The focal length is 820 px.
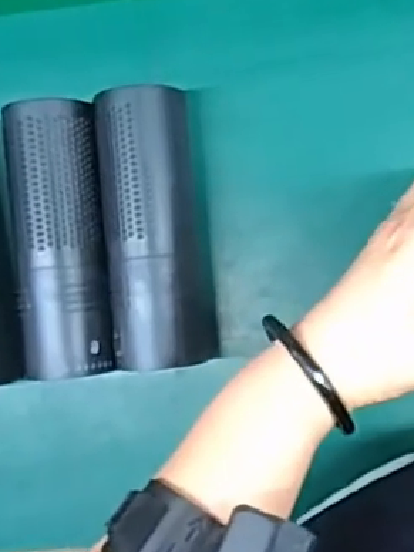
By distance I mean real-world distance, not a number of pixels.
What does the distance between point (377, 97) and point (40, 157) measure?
22.1 centimetres

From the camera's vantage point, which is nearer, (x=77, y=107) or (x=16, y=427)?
(x=77, y=107)

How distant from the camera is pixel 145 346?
1.566ft

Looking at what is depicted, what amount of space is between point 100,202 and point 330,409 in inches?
8.73

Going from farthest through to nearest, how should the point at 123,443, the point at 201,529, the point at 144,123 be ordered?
the point at 123,443 → the point at 144,123 → the point at 201,529

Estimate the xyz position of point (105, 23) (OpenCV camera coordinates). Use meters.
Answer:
(-0.064, -0.162, 0.535)

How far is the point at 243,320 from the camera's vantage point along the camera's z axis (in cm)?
51.6

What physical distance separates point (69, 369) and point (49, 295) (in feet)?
0.148

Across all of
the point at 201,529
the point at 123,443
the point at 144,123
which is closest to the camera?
the point at 201,529

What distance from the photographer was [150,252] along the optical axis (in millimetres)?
477

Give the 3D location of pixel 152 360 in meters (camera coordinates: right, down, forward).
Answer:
(-0.031, 0.049, 0.478)

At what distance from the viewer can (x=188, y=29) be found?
1.778 feet

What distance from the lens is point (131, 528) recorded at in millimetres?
317

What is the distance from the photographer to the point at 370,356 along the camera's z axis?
332 mm

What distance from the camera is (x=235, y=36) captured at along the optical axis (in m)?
0.545

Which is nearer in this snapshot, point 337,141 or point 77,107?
point 77,107

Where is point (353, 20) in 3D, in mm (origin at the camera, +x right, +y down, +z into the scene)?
(96, -167, 533)

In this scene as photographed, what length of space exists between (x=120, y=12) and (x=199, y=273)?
0.586 feet

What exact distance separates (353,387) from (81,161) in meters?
0.238

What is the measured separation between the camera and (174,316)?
480mm

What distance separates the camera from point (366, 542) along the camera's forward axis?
0.359 metres

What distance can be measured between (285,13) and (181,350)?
0.768ft
